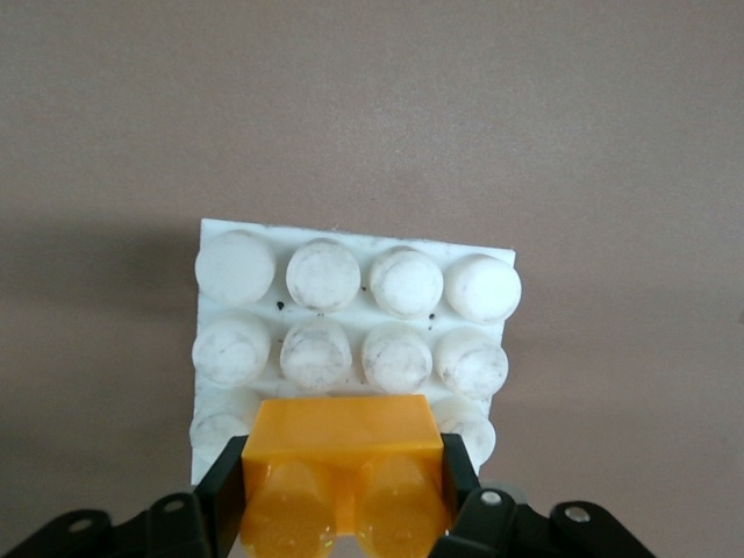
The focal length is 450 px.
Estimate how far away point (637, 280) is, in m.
0.21
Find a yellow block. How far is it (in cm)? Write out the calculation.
Location: (347, 465)
Endpoints: (244, 476), (442, 476)
Size in pixels = 442 − 244 = 198 px
True size ≈ 5.9 cm
Distance from the camera = focal length × true size ÷ size in pixels = 450 × 5.9 ÷ 198 = 13.4 cm
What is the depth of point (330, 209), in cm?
18.2
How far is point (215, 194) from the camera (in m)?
0.17
